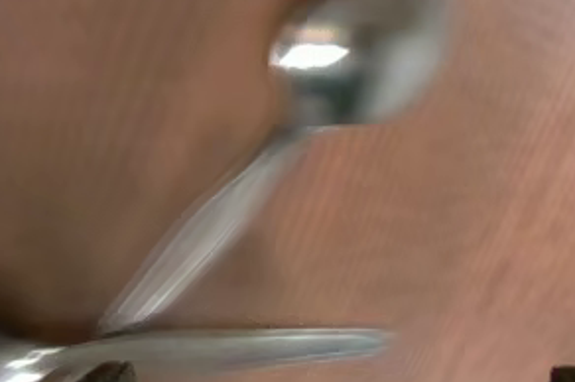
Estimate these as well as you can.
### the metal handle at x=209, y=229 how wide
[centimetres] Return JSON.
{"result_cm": 1.2}

